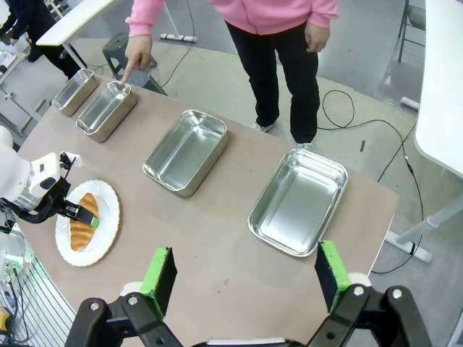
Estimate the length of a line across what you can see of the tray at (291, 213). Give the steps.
True size ≈ 13.5 cm
Opposite edges: (267, 183), (330, 218)
Apparent size = sqrt((330 - 267)^2 + (218 - 183)^2) = 72 px
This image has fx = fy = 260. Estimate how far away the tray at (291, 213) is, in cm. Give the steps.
Distance from the camera = focal length * true size / apparent size = 260 * 13.5 / 72 = 48.8 cm
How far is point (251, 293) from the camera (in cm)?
44.1
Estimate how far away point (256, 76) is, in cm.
115.2
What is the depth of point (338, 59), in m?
1.812
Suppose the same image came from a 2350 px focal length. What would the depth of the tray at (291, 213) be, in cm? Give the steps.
Distance from the camera = focal length * true size / apparent size = 2350 * 13.5 / 72 = 440.6 cm
